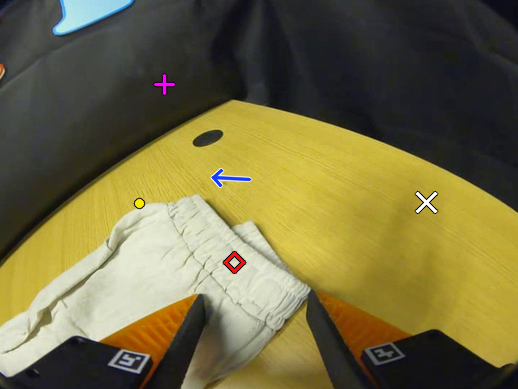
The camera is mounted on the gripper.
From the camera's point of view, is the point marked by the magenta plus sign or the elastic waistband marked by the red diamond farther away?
the point marked by the magenta plus sign
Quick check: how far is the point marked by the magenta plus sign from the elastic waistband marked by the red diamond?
~18.4 inches
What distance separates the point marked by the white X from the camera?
~7.8 inches
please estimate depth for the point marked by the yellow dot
~11.8 inches
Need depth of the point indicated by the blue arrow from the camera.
~12.3 inches
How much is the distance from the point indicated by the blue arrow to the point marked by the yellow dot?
~4.6 inches
